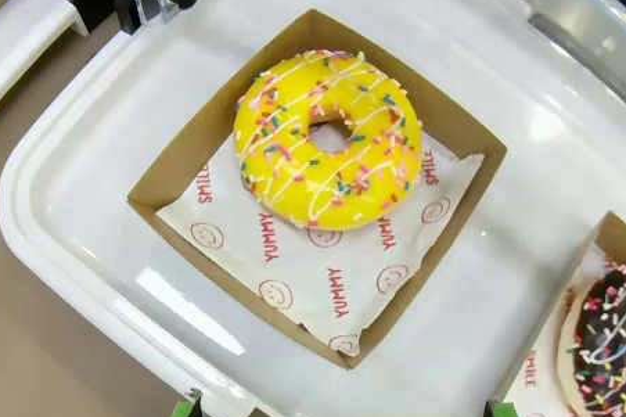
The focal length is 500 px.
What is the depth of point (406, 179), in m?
0.235
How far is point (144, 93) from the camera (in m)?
0.248
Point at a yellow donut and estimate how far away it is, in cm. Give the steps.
Position in the image: (322, 189)
Edges: (236, 139), (420, 139)
Apparent span = 420 - 236 = 184 px
Real span ~ 9.0 cm
Depth = focal length * real span / apparent span = 500 * 9.0 / 184 = 24.5 cm
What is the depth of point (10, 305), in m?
0.236
